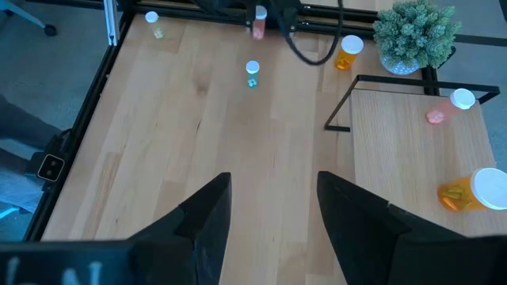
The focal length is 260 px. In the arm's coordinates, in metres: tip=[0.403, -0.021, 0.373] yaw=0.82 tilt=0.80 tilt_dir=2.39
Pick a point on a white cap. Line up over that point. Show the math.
White cap: at (488, 180)
Spot straight below the gripper: (258, 241)
Error right in the image ≈ 0.246 m
Error up in the image ≈ 0.047 m
Image right, in the arm's axes = (cos(yaw), sin(yaw)) = (cos(0.82), sin(0.82)) = (0.682, 0.731)
Image up, in the arm's axes = (-sin(yaw), cos(yaw)) = (-0.731, 0.682)
Move = error right · image right + error up · image up = 0.246 · (0.682, 0.731) + 0.047 · (-0.731, 0.682) = (0.133, 0.212) m
Target = tip + move = (0.403, -0.021) + (0.133, 0.212) = (0.536, 0.191) m
Length of the move = √(0.133² + 0.212²) = 0.250 m
Lined up to begin with (within 0.02 m)? 0.250 ≥ 0.02, so no
